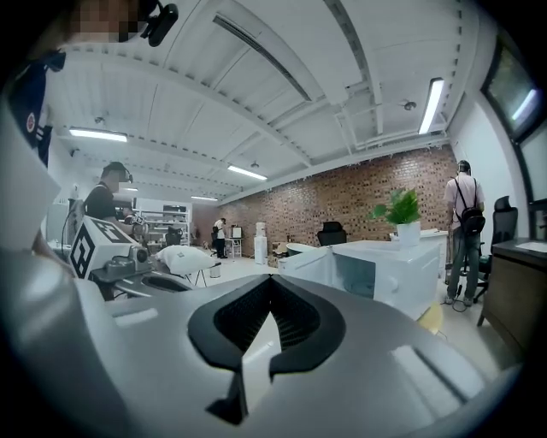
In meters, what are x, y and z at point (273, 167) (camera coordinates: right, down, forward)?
(-0.006, -1.437, 3.727)

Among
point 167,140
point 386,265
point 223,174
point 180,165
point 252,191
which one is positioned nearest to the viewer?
point 386,265

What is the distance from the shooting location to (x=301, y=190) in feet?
11.542

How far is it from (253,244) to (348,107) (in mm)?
4648

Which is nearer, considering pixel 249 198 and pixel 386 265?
pixel 386 265

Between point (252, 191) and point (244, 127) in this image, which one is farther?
point (252, 191)

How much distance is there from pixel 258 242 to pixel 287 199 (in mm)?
1616

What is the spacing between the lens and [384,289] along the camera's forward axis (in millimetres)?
278

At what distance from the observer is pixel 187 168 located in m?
3.299

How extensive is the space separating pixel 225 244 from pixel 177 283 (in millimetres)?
5515

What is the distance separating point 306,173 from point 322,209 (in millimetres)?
1114

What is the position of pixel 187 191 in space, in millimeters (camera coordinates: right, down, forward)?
(-3691, -1026, 4864)

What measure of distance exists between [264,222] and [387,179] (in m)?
3.640

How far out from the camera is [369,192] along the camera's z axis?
7.761 ft

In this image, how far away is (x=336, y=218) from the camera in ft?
9.262

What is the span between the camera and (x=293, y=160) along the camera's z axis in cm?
334.8

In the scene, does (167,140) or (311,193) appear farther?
(311,193)

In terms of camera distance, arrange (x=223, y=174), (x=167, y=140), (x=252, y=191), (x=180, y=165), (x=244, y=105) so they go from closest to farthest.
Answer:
(x=244, y=105)
(x=167, y=140)
(x=180, y=165)
(x=223, y=174)
(x=252, y=191)

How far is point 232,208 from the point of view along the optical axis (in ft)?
19.234

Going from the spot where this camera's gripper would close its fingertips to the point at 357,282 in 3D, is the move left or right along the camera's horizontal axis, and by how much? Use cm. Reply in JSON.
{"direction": "right", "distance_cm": 45.0}

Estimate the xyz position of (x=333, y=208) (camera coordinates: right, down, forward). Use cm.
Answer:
(140.7, -16.4, 288.3)

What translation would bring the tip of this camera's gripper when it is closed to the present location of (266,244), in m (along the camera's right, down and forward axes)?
(-0.249, 0.888, 4.008)

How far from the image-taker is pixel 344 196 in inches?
107.34

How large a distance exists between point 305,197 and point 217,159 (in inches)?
100.68

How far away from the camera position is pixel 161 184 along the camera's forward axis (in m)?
3.964

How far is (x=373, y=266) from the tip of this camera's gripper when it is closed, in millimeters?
740

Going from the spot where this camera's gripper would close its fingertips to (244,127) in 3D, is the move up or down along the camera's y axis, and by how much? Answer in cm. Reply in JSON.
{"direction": "up", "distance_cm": 166.9}
